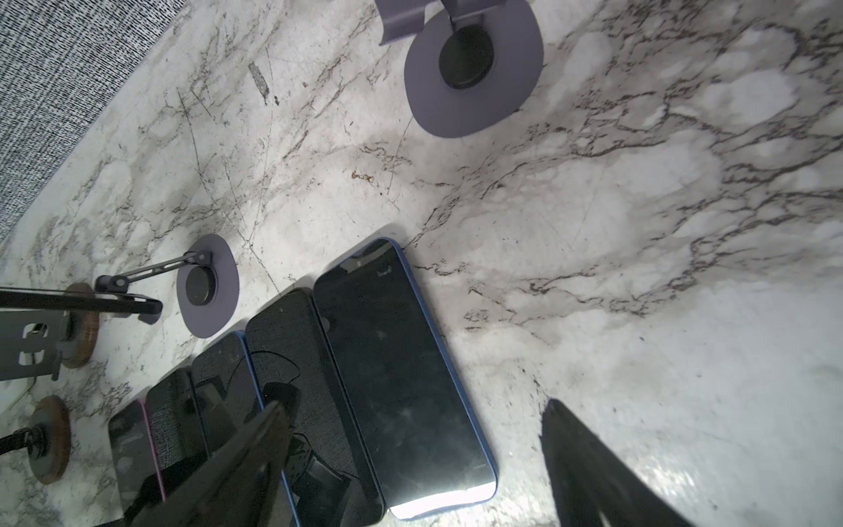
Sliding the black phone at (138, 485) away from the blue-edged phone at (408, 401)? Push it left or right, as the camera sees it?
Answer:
left
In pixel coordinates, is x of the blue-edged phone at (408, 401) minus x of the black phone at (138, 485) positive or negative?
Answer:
positive
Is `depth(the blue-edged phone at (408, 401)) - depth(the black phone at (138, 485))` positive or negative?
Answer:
negative
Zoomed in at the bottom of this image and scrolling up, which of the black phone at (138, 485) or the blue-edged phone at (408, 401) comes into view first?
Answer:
the black phone
